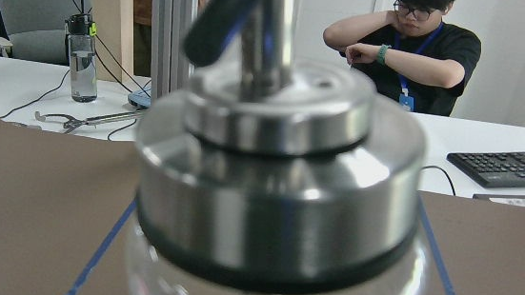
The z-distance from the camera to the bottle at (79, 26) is 1.150 m.
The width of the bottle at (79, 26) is 0.064 m.
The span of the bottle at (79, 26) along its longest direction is 0.234 m.
